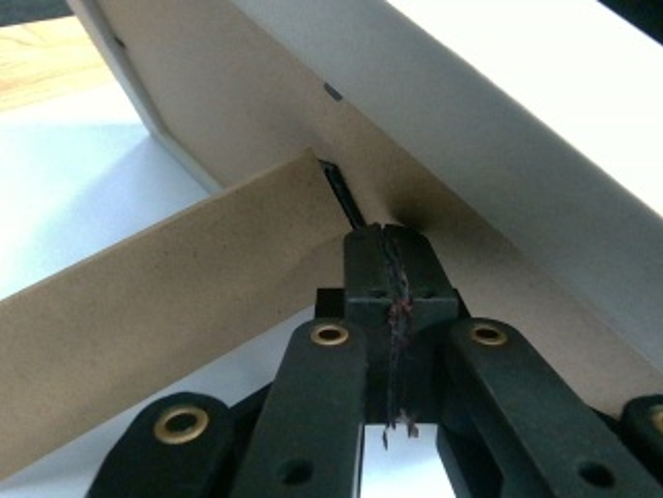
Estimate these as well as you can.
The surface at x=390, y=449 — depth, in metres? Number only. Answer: 0.210
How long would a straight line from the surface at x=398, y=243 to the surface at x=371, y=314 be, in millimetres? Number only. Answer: 24
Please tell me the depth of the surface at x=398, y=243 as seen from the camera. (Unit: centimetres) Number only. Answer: 10.1
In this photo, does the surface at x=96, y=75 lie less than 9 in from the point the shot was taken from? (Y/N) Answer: N
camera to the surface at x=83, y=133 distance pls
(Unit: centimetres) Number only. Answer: 26.1
